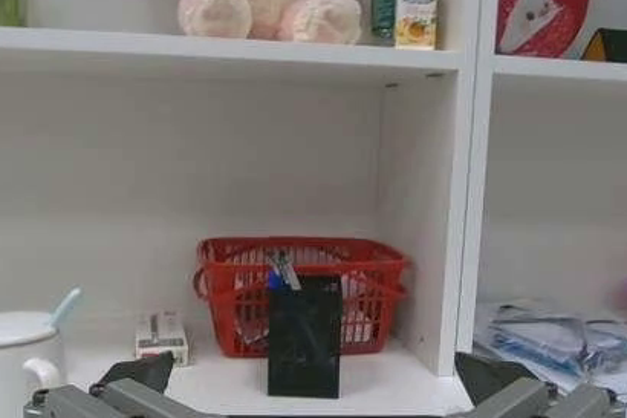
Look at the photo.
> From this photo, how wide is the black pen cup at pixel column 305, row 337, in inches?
Roughly 2.7 in.
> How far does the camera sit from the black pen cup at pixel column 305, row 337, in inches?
22.7 in from the camera.
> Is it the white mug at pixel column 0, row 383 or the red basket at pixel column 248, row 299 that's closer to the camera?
The white mug is in front.
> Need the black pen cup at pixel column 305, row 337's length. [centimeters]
around 12.5 cm
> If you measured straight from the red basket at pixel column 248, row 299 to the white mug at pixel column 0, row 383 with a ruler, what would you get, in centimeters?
Roughly 28.1 cm.
